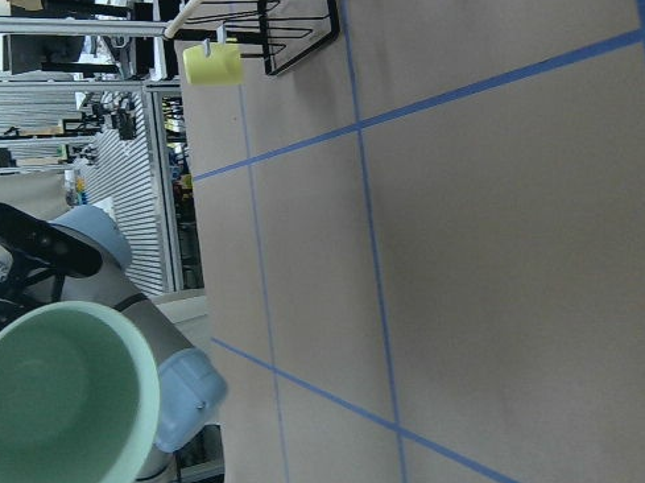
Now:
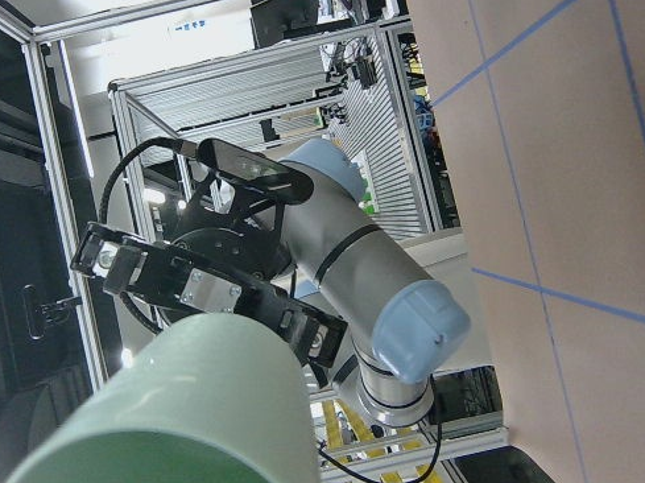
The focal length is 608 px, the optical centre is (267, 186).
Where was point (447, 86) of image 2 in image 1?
[210, 168]
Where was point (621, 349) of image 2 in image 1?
[338, 432]
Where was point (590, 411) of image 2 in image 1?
[305, 481]
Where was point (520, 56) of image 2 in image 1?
[280, 165]
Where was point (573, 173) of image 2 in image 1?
[314, 277]
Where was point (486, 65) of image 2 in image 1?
[248, 162]
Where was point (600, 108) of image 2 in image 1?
[343, 231]
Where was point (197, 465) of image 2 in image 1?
out of view
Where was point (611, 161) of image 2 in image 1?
[347, 276]
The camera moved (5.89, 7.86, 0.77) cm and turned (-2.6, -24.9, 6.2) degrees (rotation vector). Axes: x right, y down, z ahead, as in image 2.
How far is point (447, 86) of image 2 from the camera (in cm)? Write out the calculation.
Same point in image 1: (210, 168)
Lens distortion: small
Corrected for the turn = (210, 168) rotated by (2.6, 24.9, -6.2) degrees = (479, 130)
Disparity in y = 130 − 86 = 44 px
Pixels from centre = 130 − 186 = -56 px
Depth = (focal length × move down − pixels from centre × move ahead) ÷ disparity = (608 × 7.86 − (-56) × 0.77) ÷ 44 = (4778.88 − (-43.12)) ÷ 44 = 4822 ÷ 44 = 109.6 cm
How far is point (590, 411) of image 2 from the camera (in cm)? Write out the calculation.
Same point in image 1: (305, 481)
Lens distortion: small
Corrected for the turn = (305, 481) rotated by (2.6, 24.9, -6.2) degrees = (629, 465)
Disparity in y = 465 − 411 = 54 px
Pixels from centre = 465 − 186 = 279 px
Depth = (focal length × move down − pixels from centre × move ahead) ÷ disparity = (608 × 7.86 − 279 × 0.77) ÷ 54 = (4778.88 − 214.83) ÷ 54 = 4564.05 ÷ 54 = 84.5 cm
